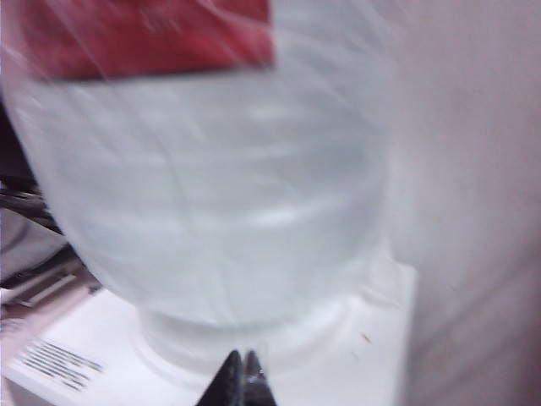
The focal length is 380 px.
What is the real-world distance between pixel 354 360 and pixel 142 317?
183mm

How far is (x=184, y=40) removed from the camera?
0.552ft

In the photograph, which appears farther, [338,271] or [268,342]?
[268,342]

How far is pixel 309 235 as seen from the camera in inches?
9.00

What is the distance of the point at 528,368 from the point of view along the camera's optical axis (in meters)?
0.438

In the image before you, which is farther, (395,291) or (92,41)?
(395,291)

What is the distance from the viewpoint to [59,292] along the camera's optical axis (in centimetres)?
75.3

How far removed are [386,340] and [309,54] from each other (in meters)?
0.239

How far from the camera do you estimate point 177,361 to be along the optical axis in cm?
29.7

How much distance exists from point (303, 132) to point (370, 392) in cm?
19.3

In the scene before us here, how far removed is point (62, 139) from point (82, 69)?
4.9 cm

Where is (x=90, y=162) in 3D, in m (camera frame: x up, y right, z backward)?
(0.021, -0.099, -0.208)

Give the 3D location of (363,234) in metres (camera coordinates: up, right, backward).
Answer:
(-0.023, 0.060, -0.264)

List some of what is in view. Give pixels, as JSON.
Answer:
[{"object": "big water bottle", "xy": [212, 187]}]

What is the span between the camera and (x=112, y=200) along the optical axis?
0.213 m

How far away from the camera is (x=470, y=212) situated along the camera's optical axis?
0.402 meters

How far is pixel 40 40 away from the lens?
18.8cm

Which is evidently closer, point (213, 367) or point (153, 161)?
point (153, 161)
